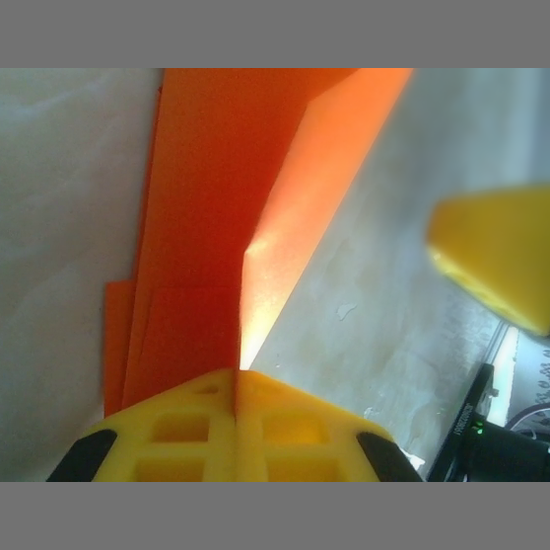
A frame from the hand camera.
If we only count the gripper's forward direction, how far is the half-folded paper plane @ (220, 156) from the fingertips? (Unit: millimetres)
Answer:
16
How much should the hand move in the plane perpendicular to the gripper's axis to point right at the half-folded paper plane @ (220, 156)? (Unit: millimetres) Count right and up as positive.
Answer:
-4, +53
